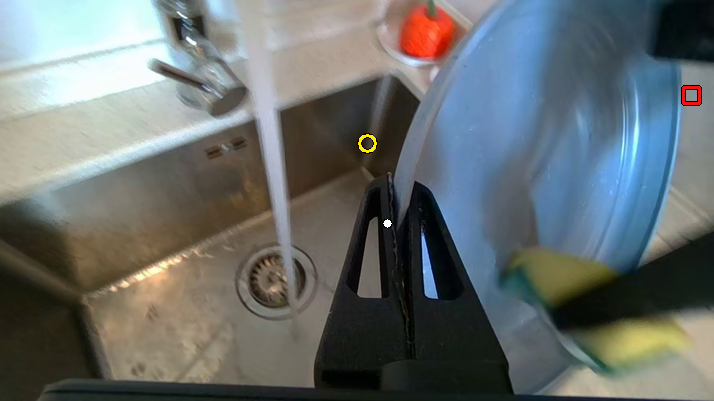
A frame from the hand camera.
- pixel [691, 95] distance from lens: 38.2 cm.
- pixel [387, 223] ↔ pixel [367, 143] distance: 49.5 cm.
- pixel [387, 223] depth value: 11.1 cm.
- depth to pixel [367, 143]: 59.4 cm.
